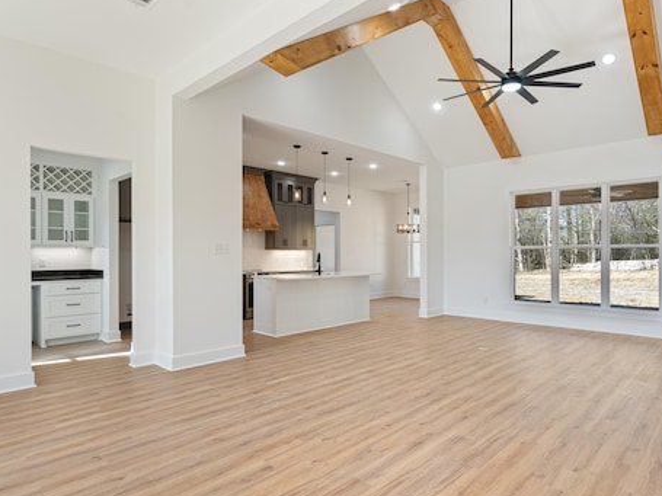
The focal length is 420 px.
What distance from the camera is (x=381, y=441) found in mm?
2709

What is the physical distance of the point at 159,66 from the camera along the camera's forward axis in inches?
183

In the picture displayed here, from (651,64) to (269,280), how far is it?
5704 millimetres

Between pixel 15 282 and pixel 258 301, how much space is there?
10.5ft

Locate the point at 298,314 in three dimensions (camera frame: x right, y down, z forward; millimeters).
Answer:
(-467, 1038, 6653)

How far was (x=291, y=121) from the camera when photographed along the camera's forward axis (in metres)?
5.63

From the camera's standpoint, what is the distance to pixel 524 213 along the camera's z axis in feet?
23.9

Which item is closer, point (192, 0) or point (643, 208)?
point (192, 0)

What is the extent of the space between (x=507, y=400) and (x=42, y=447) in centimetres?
330

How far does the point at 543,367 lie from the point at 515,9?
432cm

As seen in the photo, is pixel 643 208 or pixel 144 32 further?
pixel 643 208

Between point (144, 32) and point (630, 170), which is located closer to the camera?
point (144, 32)

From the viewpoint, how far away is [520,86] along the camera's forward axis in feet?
14.4

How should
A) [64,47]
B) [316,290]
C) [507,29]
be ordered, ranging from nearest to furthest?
[64,47]
[507,29]
[316,290]

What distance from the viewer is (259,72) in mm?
5323

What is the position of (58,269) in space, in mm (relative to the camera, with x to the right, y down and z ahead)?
(-3863, 322, 6625)

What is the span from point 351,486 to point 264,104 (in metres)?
4.45

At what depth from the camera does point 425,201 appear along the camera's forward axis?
26.6ft

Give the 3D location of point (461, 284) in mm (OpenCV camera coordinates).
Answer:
(2578, 714, 8055)

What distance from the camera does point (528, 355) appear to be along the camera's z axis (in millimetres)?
4799

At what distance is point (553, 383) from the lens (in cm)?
376

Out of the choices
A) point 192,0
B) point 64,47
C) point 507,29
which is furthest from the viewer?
point 507,29

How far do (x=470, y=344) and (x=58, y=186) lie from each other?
5.98 m
